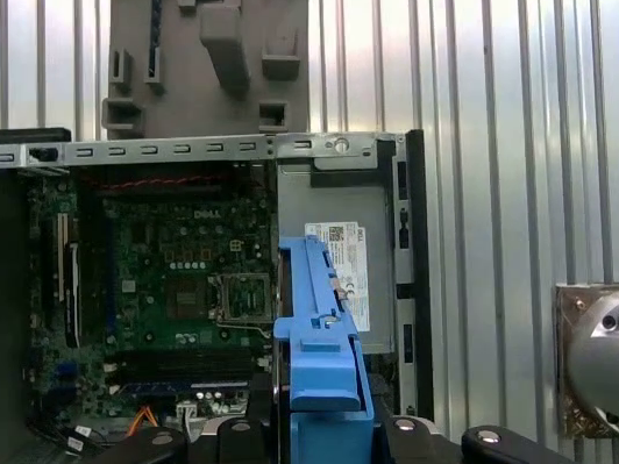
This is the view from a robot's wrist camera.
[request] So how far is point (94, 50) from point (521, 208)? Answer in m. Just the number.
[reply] 0.487
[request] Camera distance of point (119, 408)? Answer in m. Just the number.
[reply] 0.452
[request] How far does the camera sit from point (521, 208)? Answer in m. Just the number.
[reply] 0.504
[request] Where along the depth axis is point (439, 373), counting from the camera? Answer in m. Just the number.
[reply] 0.498
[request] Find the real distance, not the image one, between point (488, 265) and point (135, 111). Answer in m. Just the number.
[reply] 0.400
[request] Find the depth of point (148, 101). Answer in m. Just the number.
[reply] 0.467
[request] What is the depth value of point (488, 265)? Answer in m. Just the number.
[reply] 0.502
